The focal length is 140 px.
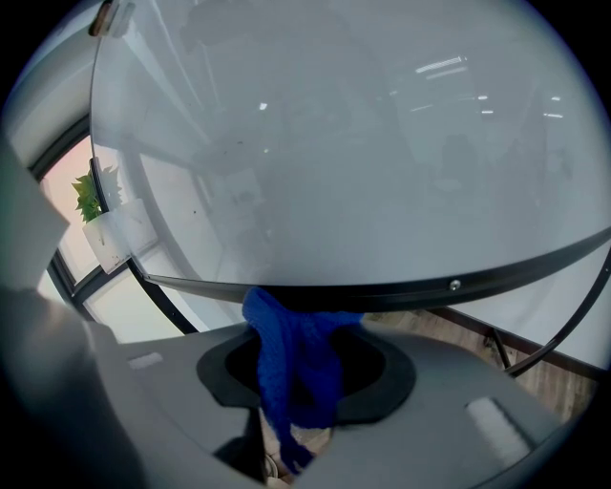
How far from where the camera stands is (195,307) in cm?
50.1

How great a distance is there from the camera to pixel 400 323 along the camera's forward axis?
75.5 centimetres

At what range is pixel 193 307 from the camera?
0.50m

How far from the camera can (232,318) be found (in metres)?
0.57

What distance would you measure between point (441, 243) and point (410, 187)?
1.44 inches

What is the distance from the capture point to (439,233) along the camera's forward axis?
0.06m

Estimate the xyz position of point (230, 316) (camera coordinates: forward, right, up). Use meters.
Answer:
(0.565, -0.343, -0.324)

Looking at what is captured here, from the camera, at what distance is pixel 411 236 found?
2.71 inches

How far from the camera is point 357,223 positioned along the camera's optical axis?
0.254 ft

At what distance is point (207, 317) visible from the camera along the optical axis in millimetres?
527

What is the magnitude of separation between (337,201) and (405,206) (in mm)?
36

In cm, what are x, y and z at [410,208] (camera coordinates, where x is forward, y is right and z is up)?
(6.4, 5.3, 1.8)

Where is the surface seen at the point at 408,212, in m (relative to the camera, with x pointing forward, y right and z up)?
(0.065, 0.052, 0.017)

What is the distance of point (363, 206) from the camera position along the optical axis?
0.07 meters
